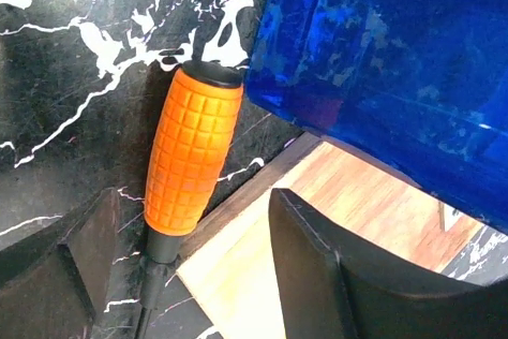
**side-to-side offset of the blue bottle from fingertips
In cm, please. Answer in a sentence.**
It comes to 7.3 cm to the right.

**Is 4 cm more than the distance from the fingertips to the orange ridged cylinder?**
yes

**By how much should the gripper move forward to bring its tips level with the blue bottle in cm? Tell me briefly.**
About 0.6 cm.

